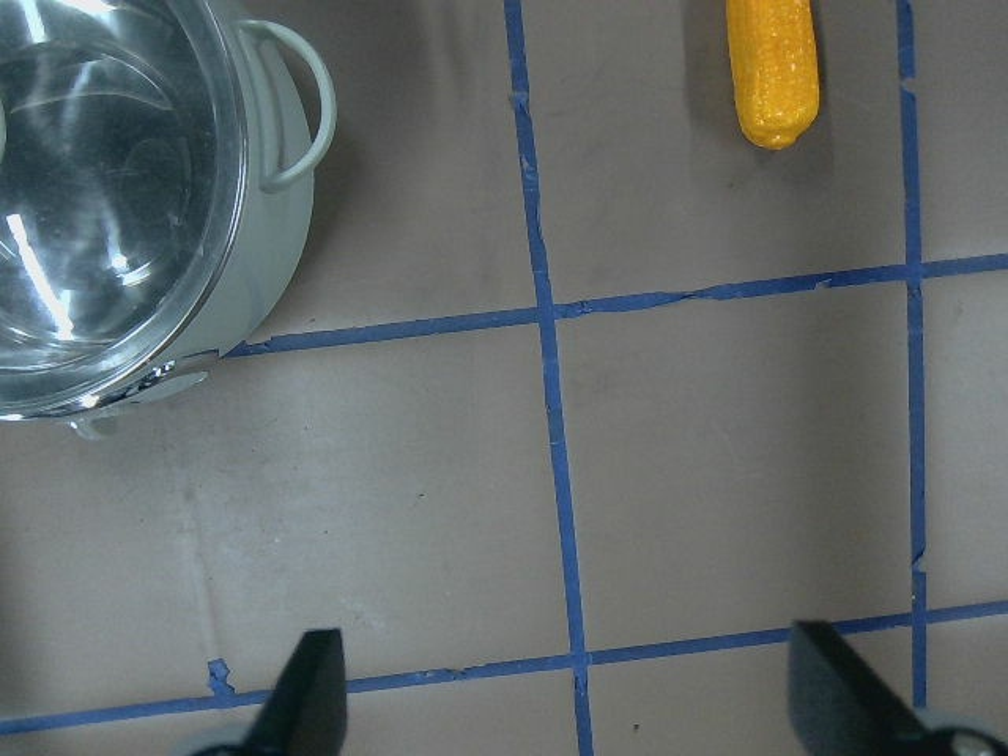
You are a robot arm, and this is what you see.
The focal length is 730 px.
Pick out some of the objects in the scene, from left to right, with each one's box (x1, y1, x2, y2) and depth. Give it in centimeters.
1. white pot with glass lid: [0, 0, 337, 433], 39.7 cm
2. yellow corn cob: [728, 0, 819, 150], 40.3 cm

